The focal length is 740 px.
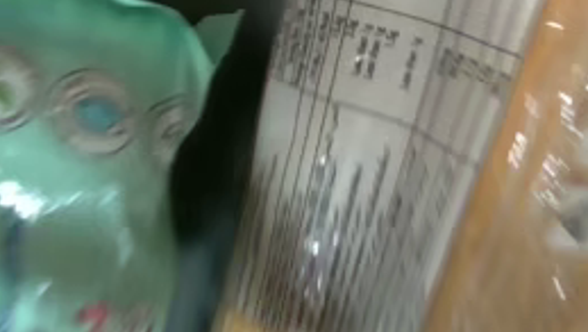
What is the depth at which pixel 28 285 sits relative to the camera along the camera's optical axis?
13.0cm

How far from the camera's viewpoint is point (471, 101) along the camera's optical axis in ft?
0.365

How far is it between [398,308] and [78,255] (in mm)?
56

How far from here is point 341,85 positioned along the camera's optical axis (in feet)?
0.405

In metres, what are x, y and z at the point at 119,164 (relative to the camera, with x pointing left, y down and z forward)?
(0.029, 0.000, 0.123)

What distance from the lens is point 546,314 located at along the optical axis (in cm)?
12.1

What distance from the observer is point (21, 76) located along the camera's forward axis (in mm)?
118

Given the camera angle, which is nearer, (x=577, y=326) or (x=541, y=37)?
(x=541, y=37)

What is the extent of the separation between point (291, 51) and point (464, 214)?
0.137 ft

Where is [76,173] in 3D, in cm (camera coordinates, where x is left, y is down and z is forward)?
(3.6, 0.1, 12.2)

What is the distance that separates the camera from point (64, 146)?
120mm

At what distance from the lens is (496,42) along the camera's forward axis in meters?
0.108

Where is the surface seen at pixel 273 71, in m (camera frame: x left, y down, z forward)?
(0.004, -0.017, 0.135)

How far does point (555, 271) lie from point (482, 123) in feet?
0.093

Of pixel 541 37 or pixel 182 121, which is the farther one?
pixel 182 121

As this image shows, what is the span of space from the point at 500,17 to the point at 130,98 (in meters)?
0.060

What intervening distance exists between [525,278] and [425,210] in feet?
0.064

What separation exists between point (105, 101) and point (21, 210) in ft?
0.077

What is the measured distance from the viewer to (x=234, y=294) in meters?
0.149

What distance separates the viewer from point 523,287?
0.386 ft
